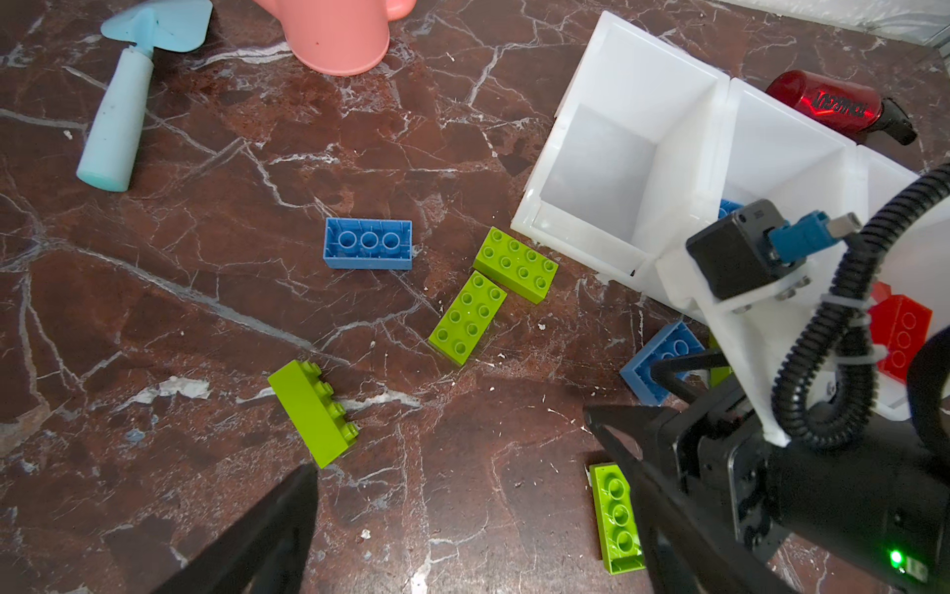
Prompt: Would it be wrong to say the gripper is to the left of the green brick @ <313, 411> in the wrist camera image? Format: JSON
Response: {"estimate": "yes"}

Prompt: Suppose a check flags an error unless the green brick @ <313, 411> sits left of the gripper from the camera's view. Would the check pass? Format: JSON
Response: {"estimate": "yes"}

